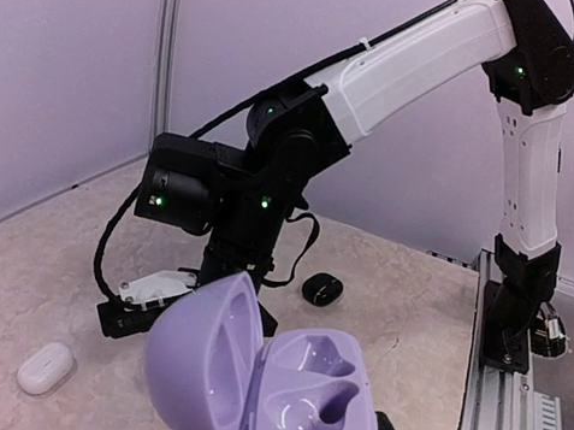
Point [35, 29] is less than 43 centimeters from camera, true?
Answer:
no
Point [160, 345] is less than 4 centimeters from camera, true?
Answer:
no
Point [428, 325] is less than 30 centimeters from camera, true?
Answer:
no
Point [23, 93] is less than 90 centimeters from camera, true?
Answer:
yes
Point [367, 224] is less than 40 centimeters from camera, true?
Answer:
no
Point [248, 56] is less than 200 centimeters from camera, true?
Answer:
yes
